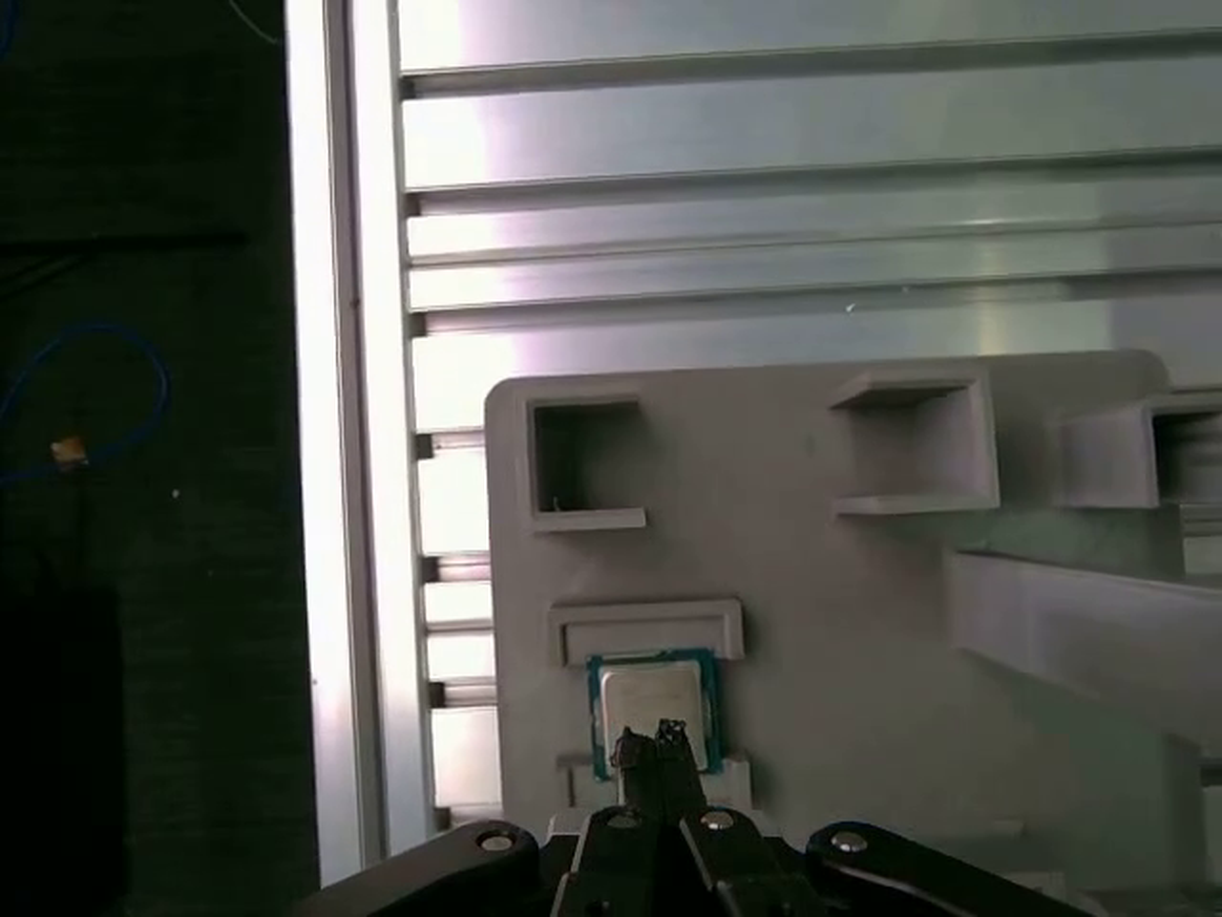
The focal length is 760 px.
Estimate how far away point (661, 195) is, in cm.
24.9
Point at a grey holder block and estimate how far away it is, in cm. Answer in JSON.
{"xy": [583, 631], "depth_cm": 22.6}
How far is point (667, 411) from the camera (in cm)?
23.8
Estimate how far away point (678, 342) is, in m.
0.245
